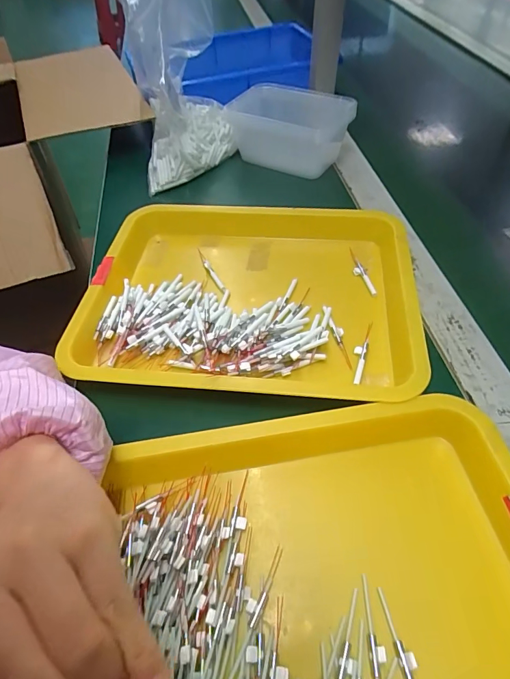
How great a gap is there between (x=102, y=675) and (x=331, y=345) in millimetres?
304

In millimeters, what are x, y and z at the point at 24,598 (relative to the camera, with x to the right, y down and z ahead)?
(-79, 89, 140)

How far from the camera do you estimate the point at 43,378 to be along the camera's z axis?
0.27 metres

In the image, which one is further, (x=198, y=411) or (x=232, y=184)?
(x=232, y=184)

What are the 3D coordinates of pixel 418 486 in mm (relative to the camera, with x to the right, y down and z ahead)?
(120, 108, 298)

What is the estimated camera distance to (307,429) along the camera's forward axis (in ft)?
1.03

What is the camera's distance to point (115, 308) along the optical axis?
0.42 metres

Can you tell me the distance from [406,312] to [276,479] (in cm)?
18.8

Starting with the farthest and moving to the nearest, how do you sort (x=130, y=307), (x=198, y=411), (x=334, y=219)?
1. (x=334, y=219)
2. (x=130, y=307)
3. (x=198, y=411)

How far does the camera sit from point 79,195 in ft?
4.99

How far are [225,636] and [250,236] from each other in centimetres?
41.0

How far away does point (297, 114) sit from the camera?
0.64m

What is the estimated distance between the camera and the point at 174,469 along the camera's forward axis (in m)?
0.32

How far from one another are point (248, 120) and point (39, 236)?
0.34m

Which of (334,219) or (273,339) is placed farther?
(334,219)

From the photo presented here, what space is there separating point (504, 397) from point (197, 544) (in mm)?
285

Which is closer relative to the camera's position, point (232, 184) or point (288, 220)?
point (288, 220)

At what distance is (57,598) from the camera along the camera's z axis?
0.14 meters

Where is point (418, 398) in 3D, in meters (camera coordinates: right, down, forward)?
(0.130, 0.047, 0.321)

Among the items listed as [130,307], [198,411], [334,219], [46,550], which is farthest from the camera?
[334,219]

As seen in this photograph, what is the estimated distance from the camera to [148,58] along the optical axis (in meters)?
0.59

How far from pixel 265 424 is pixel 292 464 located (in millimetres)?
39

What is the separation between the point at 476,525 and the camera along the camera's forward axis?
275 millimetres
